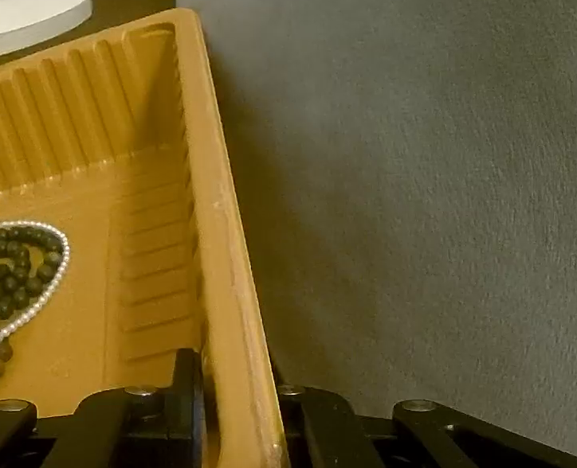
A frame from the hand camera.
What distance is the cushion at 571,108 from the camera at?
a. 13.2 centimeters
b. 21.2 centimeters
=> a.
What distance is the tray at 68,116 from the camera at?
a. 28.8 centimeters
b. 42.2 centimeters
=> a.
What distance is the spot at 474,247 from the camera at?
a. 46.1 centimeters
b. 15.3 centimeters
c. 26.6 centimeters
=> b.
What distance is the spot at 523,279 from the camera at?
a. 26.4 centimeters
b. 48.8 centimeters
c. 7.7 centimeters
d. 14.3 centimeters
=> d.
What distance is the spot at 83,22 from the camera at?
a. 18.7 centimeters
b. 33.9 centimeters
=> b.
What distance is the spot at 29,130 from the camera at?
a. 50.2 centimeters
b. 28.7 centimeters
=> b.
